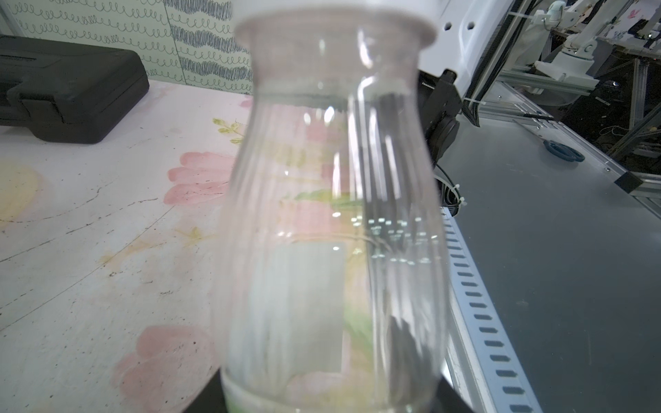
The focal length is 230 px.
Quick one: lateral offset from the jaws to the black case at 72,88?
It's 12.7 inches left.
Suppose you drive the end effector forward by 20 inches. Would you still come up short of the black case at 72,88?
no
What's the gripper-frame vertical offset between the gripper's line and the black case at 72,88?
Should be 2.9 inches up.
